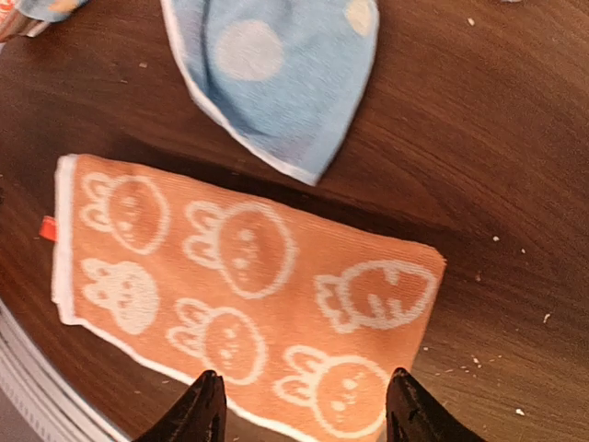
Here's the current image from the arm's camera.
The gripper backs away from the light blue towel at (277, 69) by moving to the right.
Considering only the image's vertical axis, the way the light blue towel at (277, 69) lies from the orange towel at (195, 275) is up.
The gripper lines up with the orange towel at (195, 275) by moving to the left.
